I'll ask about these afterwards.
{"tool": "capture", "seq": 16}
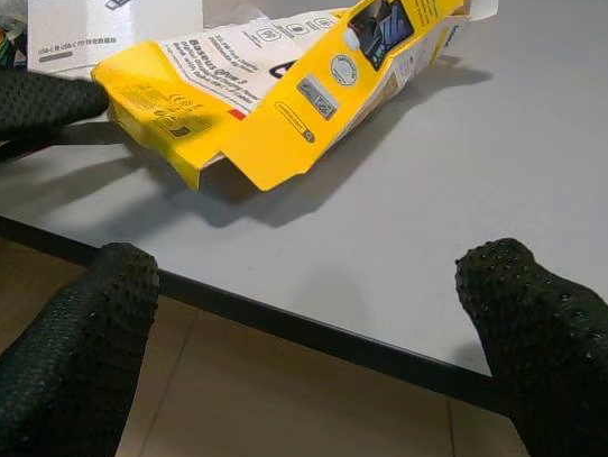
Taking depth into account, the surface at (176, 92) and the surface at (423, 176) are 11.8 cm apart.
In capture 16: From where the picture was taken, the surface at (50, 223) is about 19.6 cm away.
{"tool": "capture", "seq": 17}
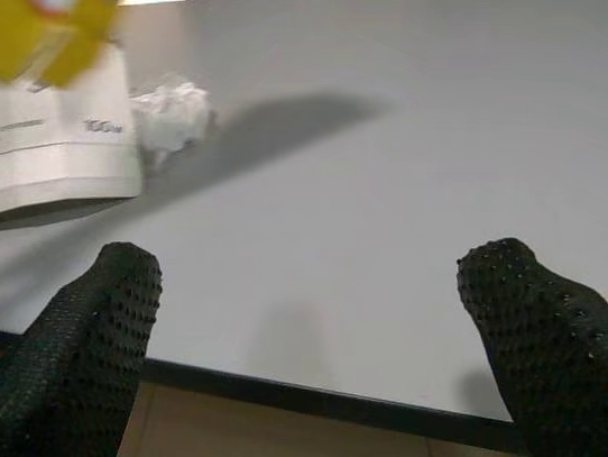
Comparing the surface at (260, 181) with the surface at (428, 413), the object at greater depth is the surface at (260, 181).
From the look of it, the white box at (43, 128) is 23.7 cm from the camera.
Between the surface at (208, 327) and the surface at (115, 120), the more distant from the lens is the surface at (115, 120).
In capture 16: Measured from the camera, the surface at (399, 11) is 22.1 cm away.
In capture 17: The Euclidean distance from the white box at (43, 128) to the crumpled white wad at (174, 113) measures 7.0 cm.
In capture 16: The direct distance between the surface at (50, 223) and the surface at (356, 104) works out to 14.4 cm.
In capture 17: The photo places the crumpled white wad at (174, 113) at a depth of 26.2 cm.
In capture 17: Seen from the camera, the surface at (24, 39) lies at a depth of 16.0 cm.
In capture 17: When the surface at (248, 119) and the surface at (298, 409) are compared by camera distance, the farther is the surface at (248, 119).
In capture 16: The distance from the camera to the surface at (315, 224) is 18.3 cm.
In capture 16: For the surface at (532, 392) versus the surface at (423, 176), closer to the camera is the surface at (532, 392).
